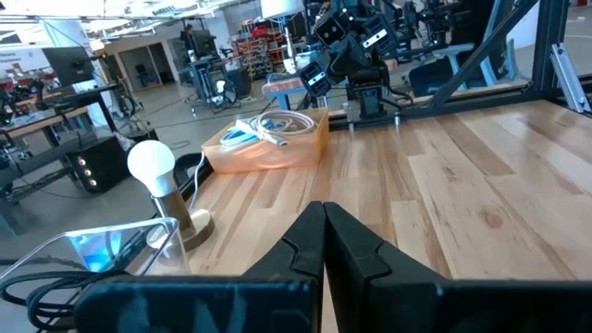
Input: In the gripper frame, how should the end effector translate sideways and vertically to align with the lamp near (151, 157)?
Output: left by 208 millimetres / down by 67 millimetres
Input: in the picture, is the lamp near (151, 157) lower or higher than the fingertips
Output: higher
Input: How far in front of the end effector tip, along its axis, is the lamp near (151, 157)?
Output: 284 millimetres
